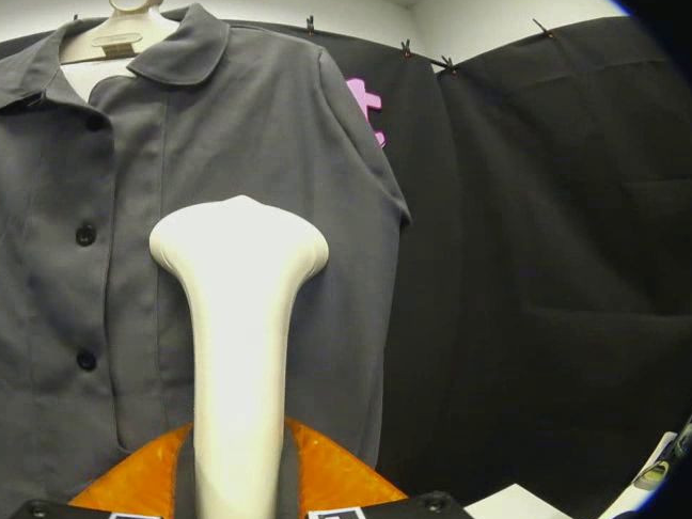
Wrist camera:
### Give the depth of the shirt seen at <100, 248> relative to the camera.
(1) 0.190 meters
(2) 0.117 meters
1

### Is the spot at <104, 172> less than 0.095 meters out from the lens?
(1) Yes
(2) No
2

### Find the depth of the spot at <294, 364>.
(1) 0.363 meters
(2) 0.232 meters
2

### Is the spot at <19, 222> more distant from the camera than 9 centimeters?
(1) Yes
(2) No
1

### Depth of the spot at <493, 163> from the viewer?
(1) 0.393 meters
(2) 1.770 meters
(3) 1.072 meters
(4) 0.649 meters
3

